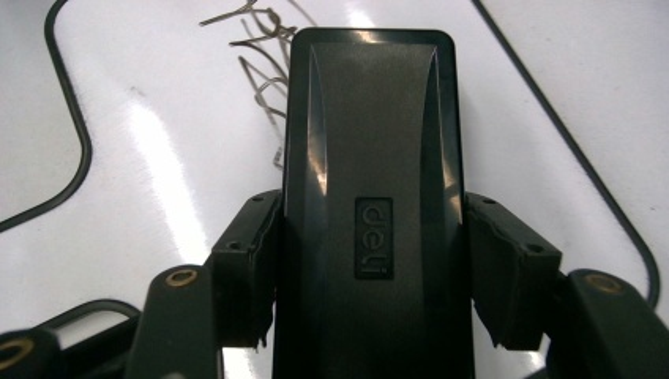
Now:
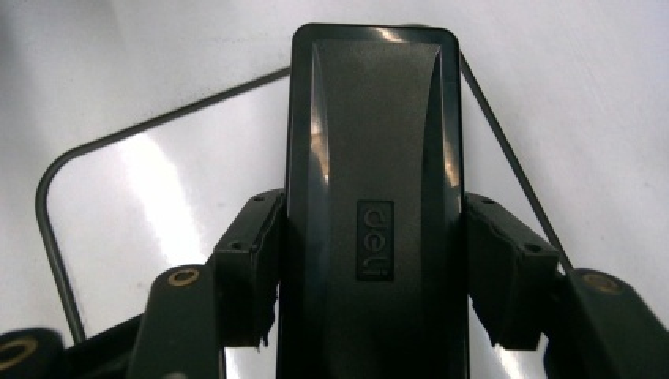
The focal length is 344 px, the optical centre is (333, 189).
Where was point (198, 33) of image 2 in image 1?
out of view
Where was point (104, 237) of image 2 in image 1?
[103, 57]
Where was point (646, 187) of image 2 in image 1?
out of view
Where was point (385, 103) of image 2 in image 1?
moved
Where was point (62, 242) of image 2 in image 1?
[67, 63]
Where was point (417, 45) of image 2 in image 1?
moved
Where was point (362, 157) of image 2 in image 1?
moved
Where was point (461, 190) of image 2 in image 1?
on the gripper
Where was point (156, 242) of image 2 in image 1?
[147, 58]
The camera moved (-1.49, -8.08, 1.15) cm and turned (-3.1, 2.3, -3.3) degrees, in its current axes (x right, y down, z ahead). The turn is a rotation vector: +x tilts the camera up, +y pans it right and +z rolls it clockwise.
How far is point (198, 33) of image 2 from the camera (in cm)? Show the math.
Match in image 1: out of view, so can't triangulate
Depth by eye ≈ 13.4 cm
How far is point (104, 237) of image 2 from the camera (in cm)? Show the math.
Match in image 1: (103, 57)
Lens distortion: small
Without the rotation = (103, 57) rotated by (3.1, -2.3, 3.3) degrees = (86, 17)
Shift in y = 17 - 237 = -220 px
Pixels from centre = 17 - 189 = -172 px
Depth = (focal length * move down - pixels from centre * move ahead) / shift = (344 * (-8.08) - (-172) * 1.15) / (-220) = (-2779.52 - (-197.8)) / (-220) = -2581.72 / (-220) = 11.7 cm
